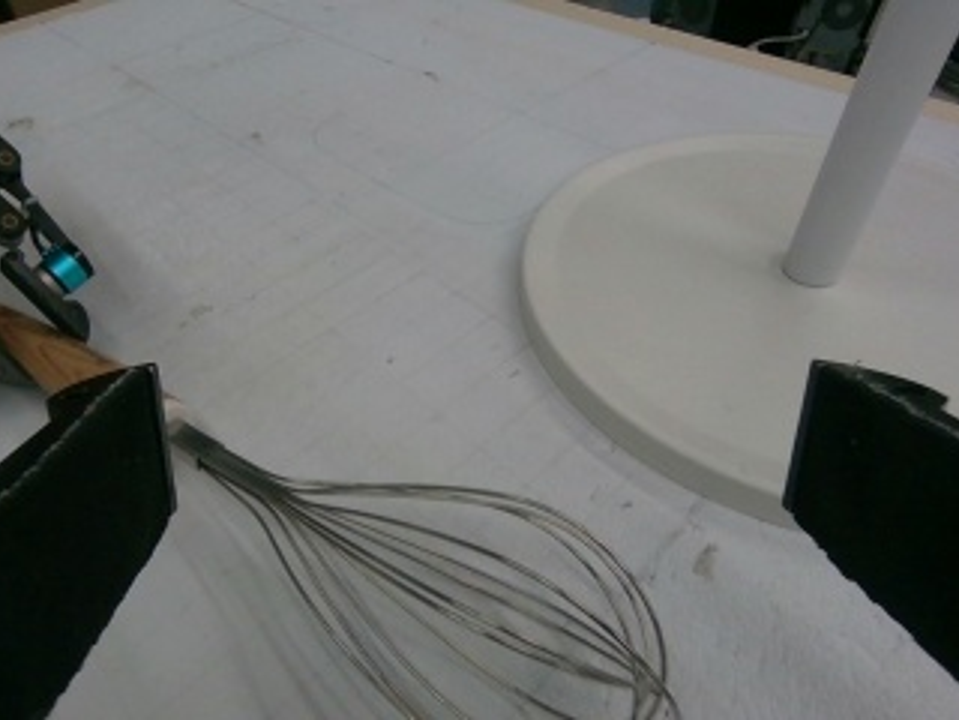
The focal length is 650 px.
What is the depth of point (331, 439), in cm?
21.3
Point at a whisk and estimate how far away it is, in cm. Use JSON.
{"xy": [501, 628], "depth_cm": 16.7}
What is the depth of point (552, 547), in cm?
18.2
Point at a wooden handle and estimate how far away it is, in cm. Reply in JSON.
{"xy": [55, 358], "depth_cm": 21.4}
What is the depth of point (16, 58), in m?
0.477
